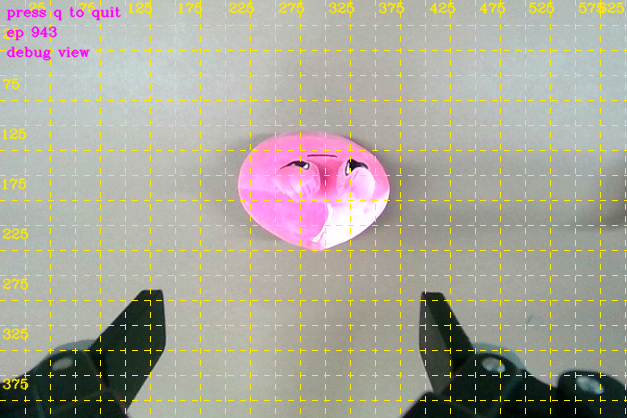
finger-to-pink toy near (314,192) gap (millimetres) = 313
